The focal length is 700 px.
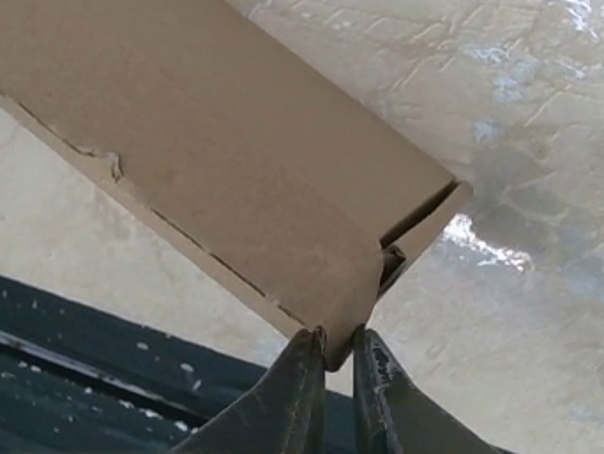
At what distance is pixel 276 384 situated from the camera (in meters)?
0.107

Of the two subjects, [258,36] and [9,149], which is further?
[9,149]

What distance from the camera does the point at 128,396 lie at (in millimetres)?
341

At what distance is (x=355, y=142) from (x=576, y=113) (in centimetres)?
8.3

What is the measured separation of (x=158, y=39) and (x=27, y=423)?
0.248 meters

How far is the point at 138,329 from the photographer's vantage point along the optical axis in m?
0.332

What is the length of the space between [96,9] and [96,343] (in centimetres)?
19.9

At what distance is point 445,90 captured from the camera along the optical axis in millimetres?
257

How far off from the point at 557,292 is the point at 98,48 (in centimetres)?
18.1

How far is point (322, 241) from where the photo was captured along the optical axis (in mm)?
158

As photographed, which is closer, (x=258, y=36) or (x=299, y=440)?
(x=299, y=440)

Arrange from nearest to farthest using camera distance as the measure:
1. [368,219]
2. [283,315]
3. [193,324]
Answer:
[283,315], [368,219], [193,324]

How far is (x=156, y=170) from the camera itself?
0.511 feet

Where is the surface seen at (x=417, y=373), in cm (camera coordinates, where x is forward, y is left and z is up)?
(28.4, -4.8, -6.1)

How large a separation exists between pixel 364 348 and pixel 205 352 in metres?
0.207

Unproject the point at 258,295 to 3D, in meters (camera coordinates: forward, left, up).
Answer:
(0.147, 0.009, -0.015)

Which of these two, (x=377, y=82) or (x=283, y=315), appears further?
(x=377, y=82)

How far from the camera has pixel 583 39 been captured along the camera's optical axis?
0.237 meters

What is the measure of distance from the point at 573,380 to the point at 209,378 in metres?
0.162

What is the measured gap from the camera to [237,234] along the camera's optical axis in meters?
0.153

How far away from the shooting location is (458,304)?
0.271 meters

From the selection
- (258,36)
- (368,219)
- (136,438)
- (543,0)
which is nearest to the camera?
(368,219)

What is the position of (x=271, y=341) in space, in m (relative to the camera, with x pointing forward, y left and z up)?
(0.305, 0.013, -0.050)
